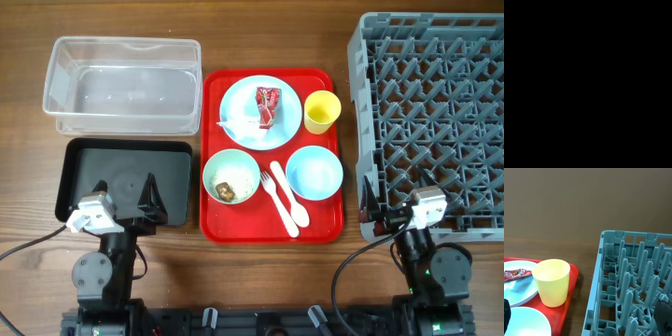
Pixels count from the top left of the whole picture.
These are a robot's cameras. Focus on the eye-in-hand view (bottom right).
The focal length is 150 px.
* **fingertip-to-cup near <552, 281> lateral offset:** 2.2 inches left.
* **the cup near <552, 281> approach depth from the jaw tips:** 6.3 inches.
